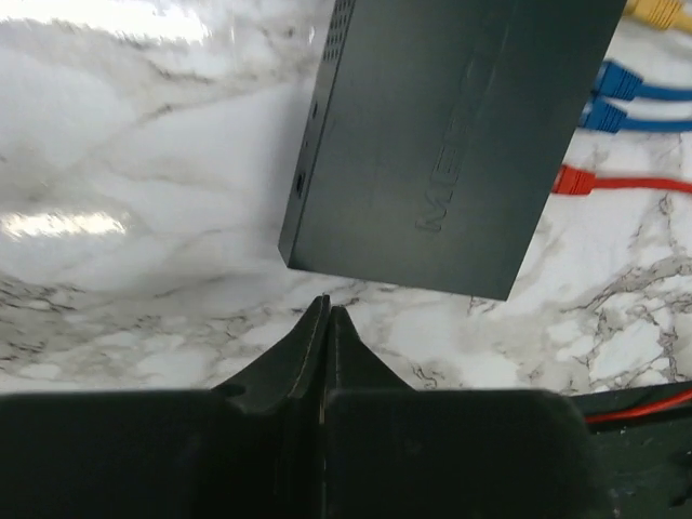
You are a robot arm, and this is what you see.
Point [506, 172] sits 15.6 cm from the camera.
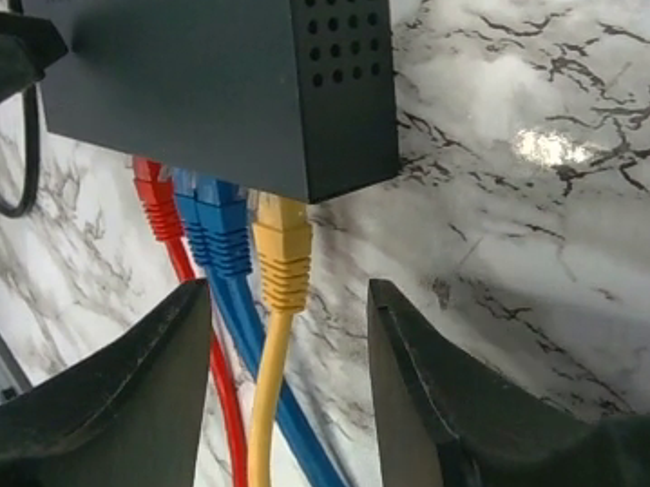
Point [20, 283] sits 47.3 cm from the camera.
